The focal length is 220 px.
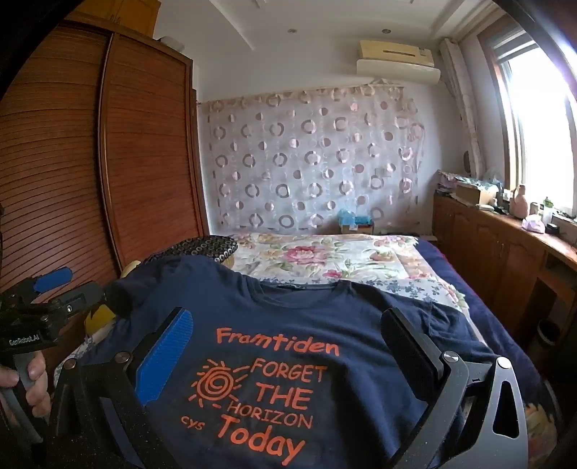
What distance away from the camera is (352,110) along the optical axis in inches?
68.85

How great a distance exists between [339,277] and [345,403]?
0.815 meters

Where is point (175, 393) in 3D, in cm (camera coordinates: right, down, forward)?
(-13.6, 17.9, 20.5)

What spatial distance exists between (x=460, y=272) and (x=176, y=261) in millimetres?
1871

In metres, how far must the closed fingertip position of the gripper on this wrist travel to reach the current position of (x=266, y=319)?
0.238

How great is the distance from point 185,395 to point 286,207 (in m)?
2.063

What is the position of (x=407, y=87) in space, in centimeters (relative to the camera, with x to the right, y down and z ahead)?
(118.8, -156.5, 153.0)

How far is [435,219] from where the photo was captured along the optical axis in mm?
1844

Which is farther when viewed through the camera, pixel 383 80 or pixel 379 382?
pixel 383 80

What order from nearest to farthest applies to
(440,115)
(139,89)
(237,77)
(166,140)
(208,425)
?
(208,425) → (139,89) → (166,140) → (440,115) → (237,77)

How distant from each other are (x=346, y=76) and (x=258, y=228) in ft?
5.965

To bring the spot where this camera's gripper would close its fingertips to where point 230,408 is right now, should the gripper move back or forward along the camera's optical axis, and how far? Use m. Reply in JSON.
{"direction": "forward", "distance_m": 0.062}

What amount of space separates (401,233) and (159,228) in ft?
6.744

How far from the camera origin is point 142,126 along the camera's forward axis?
807 mm

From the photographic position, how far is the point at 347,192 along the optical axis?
6.692 feet

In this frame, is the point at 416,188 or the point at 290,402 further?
the point at 416,188

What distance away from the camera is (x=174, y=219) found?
3.783 feet

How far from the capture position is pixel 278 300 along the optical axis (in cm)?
39.8

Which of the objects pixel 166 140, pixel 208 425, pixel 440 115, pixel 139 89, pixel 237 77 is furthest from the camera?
pixel 237 77

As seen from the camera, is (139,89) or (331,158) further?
(331,158)

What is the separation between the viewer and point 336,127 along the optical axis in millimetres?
1840

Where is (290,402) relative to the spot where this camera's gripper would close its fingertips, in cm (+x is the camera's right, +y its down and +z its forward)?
(0.3, 13.3, 7.2)

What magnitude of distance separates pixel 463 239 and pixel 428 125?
46.01 inches

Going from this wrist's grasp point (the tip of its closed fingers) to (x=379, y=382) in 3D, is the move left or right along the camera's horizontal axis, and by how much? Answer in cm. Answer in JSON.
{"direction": "right", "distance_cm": 10.7}

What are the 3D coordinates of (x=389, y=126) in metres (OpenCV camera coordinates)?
(0.964, -1.125, 1.722)

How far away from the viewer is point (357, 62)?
139.4cm

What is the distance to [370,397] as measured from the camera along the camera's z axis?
0.186m
